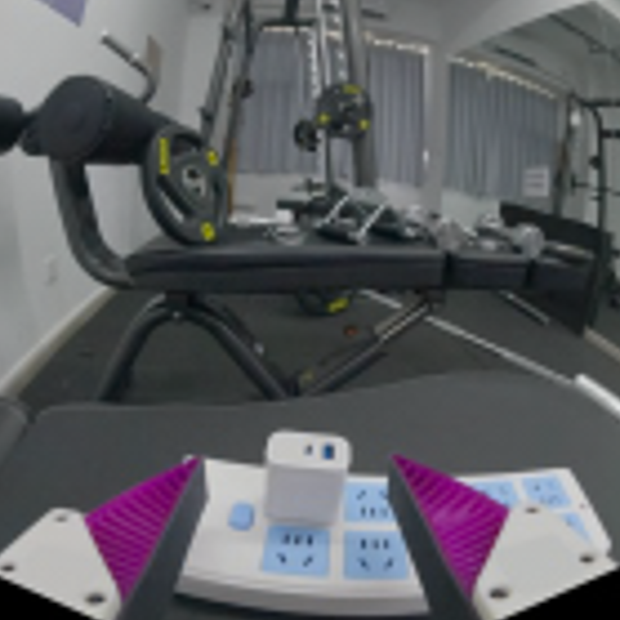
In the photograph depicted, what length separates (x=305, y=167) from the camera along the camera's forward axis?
4.306m

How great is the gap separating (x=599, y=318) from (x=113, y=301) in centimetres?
334.1

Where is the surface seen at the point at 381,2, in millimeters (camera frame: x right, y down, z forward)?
(837, -3491, 3319)

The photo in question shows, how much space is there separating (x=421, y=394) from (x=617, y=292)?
13.788 feet

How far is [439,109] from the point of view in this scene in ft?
13.460

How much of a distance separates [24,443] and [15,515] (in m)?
0.090

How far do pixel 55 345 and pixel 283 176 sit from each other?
3.449 m

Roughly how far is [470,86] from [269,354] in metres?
4.532

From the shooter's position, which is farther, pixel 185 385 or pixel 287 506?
pixel 185 385

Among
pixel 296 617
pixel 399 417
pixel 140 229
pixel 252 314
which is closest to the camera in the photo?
pixel 296 617

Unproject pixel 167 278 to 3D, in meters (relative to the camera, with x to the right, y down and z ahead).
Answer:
(-0.269, -0.060, 0.704)

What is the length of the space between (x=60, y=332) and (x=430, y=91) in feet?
14.989

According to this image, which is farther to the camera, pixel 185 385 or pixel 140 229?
pixel 140 229

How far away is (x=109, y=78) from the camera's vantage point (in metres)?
1.622

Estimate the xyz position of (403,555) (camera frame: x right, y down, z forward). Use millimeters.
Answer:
(54, 139, 185)

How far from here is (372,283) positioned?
2.542ft

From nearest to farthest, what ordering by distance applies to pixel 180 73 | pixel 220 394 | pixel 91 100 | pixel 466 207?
pixel 91 100 < pixel 220 394 < pixel 180 73 < pixel 466 207

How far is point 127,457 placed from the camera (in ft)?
0.893

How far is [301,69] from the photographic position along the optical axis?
3867 millimetres

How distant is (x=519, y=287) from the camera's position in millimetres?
862

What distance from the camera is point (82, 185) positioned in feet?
2.460

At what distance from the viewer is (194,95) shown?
334.3 cm

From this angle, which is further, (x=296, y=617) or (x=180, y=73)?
(x=180, y=73)
